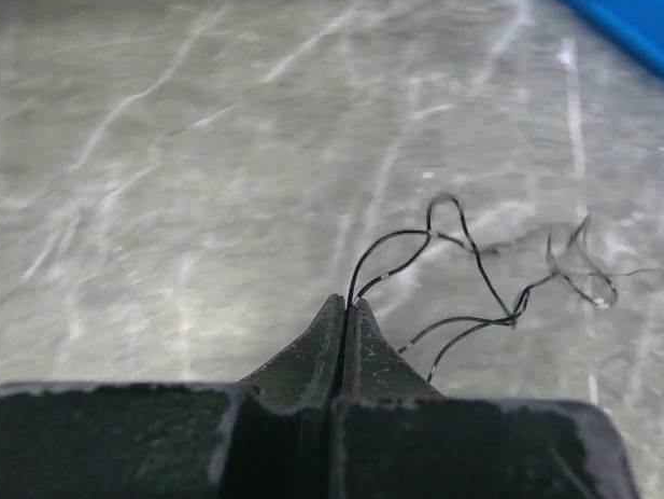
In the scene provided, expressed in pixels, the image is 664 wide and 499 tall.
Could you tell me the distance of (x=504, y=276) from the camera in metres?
0.26

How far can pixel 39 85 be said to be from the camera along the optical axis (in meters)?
0.24

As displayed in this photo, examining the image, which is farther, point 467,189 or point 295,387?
point 467,189

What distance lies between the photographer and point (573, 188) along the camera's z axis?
27.4 cm

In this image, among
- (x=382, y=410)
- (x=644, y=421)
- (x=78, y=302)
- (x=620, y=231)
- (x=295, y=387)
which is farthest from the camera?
(x=620, y=231)

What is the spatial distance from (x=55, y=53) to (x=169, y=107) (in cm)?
6.0

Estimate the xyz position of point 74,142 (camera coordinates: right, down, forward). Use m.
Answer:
(-0.123, -0.051, 0.233)

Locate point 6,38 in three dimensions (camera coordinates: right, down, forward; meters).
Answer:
(-0.157, -0.103, 0.238)

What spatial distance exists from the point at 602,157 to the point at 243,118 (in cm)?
22.1

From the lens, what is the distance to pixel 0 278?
0.22 m

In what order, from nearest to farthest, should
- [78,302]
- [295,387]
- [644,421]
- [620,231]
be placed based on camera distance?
[295,387] → [78,302] → [644,421] → [620,231]

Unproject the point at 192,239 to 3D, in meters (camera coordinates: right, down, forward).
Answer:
(-0.067, -0.005, 0.232)

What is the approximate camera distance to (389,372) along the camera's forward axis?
0.09 meters

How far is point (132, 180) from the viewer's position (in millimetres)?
234

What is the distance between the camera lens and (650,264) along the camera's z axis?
272mm

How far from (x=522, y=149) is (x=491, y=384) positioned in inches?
5.51

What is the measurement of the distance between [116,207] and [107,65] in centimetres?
7.5

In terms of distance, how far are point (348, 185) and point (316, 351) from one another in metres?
0.16

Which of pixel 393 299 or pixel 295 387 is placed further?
pixel 393 299

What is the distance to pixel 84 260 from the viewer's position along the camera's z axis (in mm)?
223

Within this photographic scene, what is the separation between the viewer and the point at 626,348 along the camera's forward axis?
0.846 feet

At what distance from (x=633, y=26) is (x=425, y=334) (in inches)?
9.11
